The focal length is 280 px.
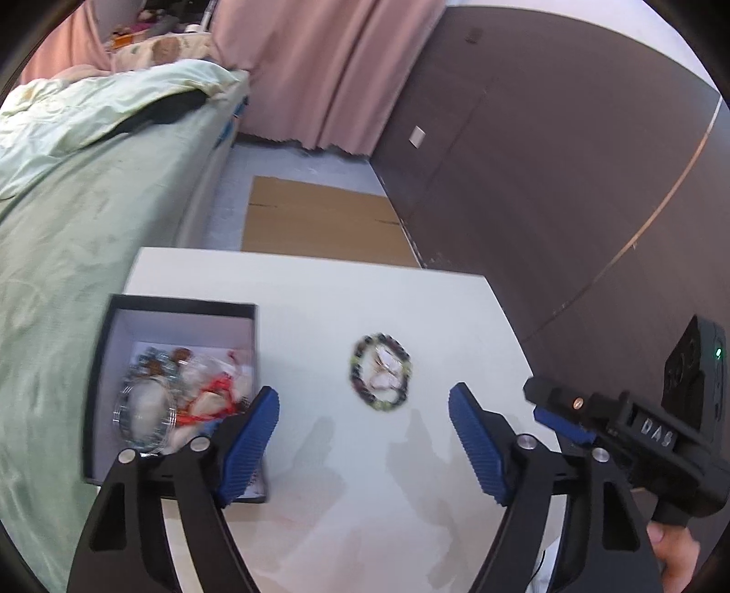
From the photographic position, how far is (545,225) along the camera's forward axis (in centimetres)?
60.9

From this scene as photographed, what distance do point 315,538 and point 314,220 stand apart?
107.5 centimetres

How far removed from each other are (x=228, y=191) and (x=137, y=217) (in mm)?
896

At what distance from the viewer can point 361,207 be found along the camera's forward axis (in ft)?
4.065

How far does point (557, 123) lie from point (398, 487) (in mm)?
899

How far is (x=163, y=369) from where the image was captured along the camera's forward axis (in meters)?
0.144

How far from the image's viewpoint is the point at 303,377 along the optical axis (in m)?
0.214

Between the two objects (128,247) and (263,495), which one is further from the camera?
(128,247)

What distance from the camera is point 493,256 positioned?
787 mm

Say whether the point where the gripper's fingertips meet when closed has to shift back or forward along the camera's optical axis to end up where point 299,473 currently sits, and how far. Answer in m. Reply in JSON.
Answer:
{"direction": "forward", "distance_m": 0.038}

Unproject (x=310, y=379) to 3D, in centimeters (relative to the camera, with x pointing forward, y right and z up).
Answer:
(21.5, -4.3, -5.2)

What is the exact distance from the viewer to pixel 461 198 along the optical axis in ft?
2.970

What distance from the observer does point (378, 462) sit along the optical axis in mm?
193

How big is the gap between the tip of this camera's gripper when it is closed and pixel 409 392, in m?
0.122

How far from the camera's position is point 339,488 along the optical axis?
172 millimetres

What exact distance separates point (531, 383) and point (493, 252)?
74.1 cm

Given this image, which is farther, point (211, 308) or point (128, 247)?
point (128, 247)

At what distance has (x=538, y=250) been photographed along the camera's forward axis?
63.9 centimetres

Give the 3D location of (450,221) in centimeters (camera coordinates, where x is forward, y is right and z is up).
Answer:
(96.5, 31.5, 33.6)

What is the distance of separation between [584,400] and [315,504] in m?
0.182

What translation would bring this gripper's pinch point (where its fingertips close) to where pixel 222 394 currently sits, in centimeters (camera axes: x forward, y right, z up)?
(0.3, -7.7, -0.9)

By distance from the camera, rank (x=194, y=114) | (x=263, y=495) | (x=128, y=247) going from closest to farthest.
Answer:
(x=263, y=495)
(x=128, y=247)
(x=194, y=114)

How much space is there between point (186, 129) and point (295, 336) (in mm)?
532

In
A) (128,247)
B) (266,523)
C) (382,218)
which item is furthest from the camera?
(382,218)

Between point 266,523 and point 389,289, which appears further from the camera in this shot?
point 389,289

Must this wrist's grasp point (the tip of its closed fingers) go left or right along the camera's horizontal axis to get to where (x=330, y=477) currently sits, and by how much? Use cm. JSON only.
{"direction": "left", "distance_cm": 2.5}

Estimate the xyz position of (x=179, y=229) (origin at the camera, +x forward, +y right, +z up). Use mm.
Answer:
(456, -373, 167)
